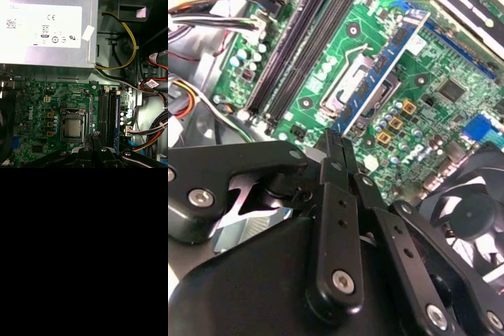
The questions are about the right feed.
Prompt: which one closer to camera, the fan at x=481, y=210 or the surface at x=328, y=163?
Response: The surface at x=328, y=163.

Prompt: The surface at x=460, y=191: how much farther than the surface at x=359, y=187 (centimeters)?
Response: ~12.1 cm.

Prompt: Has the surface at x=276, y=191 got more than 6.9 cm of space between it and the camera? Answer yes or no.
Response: Yes.

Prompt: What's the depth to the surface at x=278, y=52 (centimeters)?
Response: ~23.2 cm.

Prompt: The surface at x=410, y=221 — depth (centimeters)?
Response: ~11.8 cm.

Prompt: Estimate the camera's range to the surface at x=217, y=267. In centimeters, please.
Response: ~6.0 cm.

